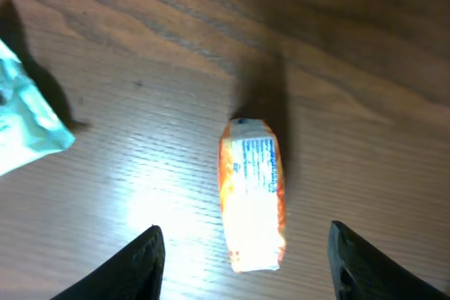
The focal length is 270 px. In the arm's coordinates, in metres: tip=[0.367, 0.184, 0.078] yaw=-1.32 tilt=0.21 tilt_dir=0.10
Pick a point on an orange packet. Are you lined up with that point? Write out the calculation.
Orange packet: pixel (249, 167)
Spot straight below the gripper: (238, 211)
Error right in the image ≈ 0.005 m
Error up in the image ≈ 0.020 m
Image right, in the arm's axes = (cos(yaw), sin(yaw)) = (cos(-1.32), sin(-1.32)) = (0.248, -0.969)
Image up, in the arm's axes = (-sin(yaw), cos(yaw)) = (0.969, 0.248)
Move = error right × image right + error up × image up = 0.005 × (0.248, -0.969) + 0.020 × (0.969, 0.248) = (0.021, 0.000) m
Target = tip + move = (0.367, 0.184) + (0.021, 0.000) = (0.388, 0.184) m
Length of the move = √(0.021² + 0.000²) = 0.021 m
Lined up (within 0.02 m)? 0.021 ≥ 0.02, so no
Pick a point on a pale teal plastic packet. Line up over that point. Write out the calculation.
Pale teal plastic packet: pixel (23, 133)
Spot straight below the gripper: (238, 211)
Error right in the image ≈ -0.118 m
Error up in the image ≈ 0.030 m
Image right, in the arm's axes = (cos(yaw), sin(yaw)) = (cos(-1.32), sin(-1.32)) = (0.248, -0.969)
Image up, in the arm's axes = (-sin(yaw), cos(yaw)) = (0.969, 0.248)
Move = error right × image right + error up × image up = -0.118 × (0.248, -0.969) + 0.030 × (0.969, 0.248) = (0.000, 0.122) m
Target = tip + move = (0.367, 0.184) + (0.000, 0.122) = (0.367, 0.306) m
Length of the move = √(0.000² + 0.122²) = 0.122 m
Lined up already (within 0.02 m)? 0.122 ≥ 0.02, so no
